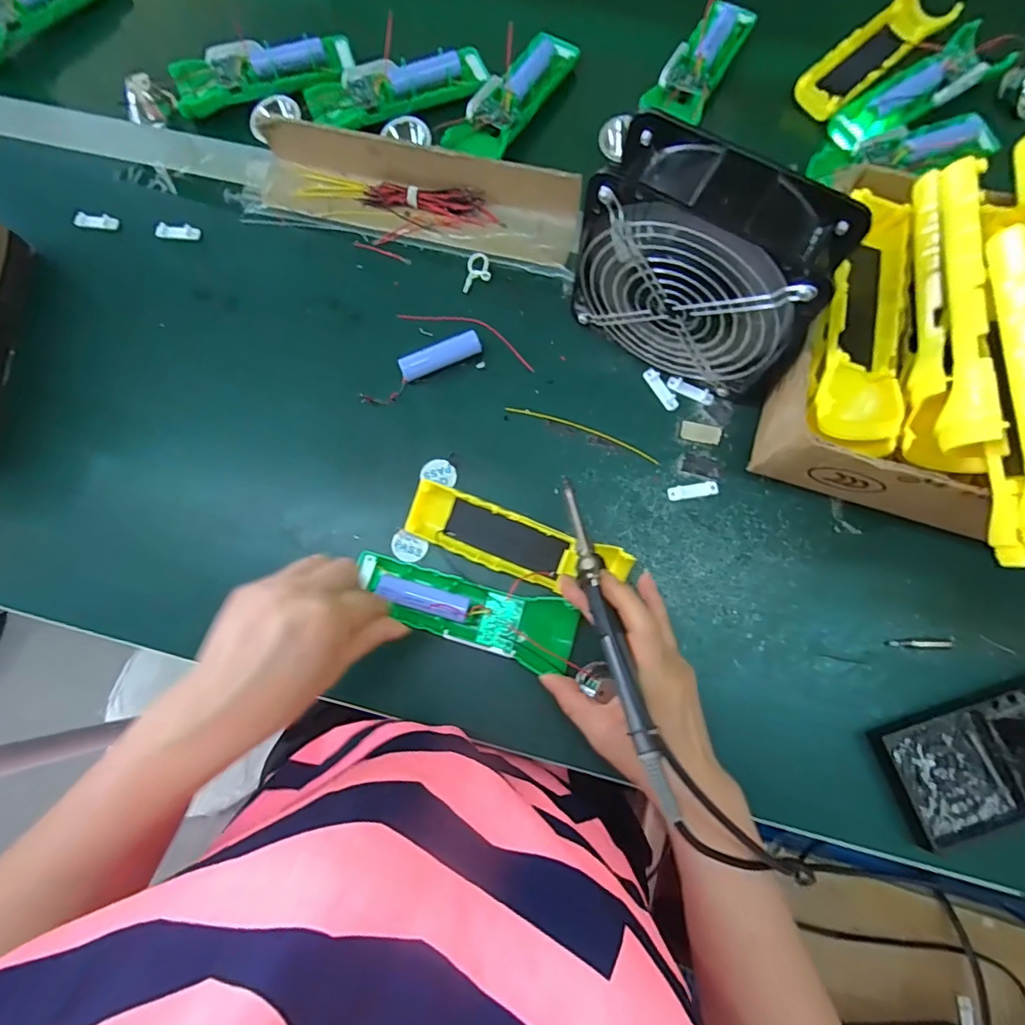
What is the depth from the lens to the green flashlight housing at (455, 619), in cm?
36.7
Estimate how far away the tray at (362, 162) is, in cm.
43.9
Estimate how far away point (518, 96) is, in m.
0.459
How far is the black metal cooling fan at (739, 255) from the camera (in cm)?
35.0
